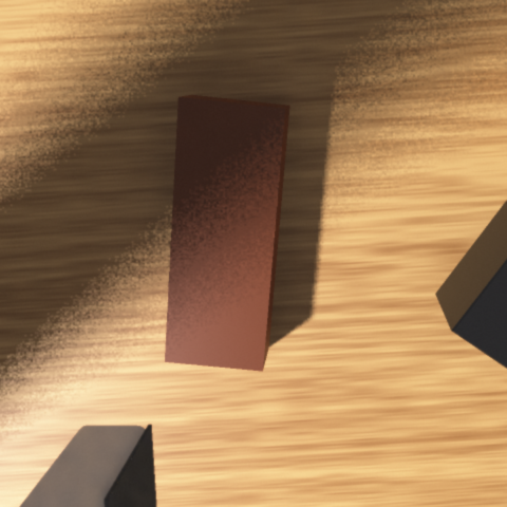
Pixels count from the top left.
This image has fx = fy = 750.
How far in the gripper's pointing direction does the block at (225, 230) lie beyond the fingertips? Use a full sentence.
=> Measured along the approach axis, the fingertips are short of the block at (225, 230) by 11.4 cm.
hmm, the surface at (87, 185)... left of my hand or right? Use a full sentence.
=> Compared with the jaws, the surface at (87, 185) is off to the left.
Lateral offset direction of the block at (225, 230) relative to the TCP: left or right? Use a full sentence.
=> With the gripper as reference, the block at (225, 230) sits to the left.
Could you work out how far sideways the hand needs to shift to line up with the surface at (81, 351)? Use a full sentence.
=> Measured sideways from the fingers, the position of the surface at (81, 351) is 9.7 cm left.
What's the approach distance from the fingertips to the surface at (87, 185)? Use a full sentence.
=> The forward offset of the surface at (87, 185) from the gripper's fingertips along the gripper's pointing direction is 13.4 cm.
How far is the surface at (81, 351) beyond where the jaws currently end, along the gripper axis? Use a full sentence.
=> Along where the gripper points, the separation between its tips and the surface at (81, 351) is 13.4 cm.
